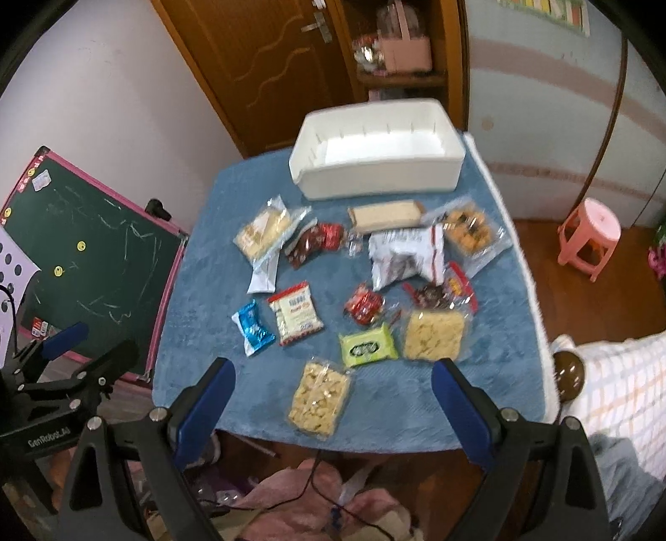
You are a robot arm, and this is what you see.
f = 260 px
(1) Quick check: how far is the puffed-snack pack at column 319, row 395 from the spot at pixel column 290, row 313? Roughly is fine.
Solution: roughly 131 millimeters
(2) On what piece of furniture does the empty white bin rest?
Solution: On the cloth-covered table.
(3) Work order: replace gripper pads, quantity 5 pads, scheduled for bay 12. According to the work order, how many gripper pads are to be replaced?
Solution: 5 pads
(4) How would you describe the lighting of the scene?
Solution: The scene is evenly and clearly lit.
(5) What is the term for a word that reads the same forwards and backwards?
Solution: A palindrome
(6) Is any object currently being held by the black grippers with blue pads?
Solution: No, the grippers are open and hold nothing.
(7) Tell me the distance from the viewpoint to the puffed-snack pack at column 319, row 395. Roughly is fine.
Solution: roughly 287 millimeters
